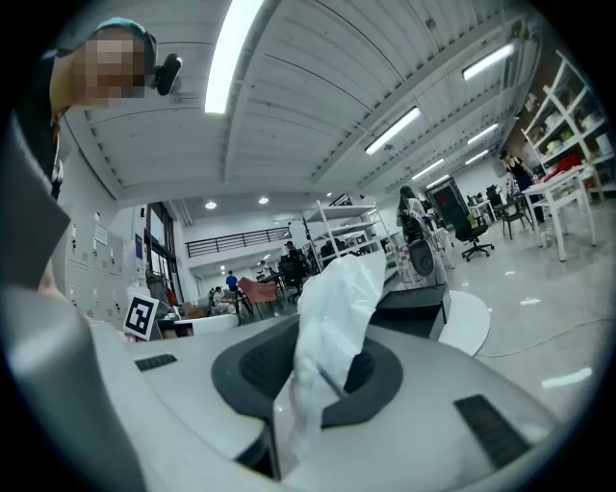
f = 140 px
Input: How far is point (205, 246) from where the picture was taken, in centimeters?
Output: Its depth is about 699.9 cm.
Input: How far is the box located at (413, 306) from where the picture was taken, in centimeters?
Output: Its depth is about 40.5 cm.
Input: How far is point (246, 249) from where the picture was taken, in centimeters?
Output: Its depth is about 802.5 cm.
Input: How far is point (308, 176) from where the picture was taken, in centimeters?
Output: Its depth is about 340.5 cm.
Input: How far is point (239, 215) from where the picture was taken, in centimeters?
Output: Its depth is about 820.3 cm.
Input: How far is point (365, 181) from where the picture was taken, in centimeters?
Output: Its depth is about 446.2 cm.
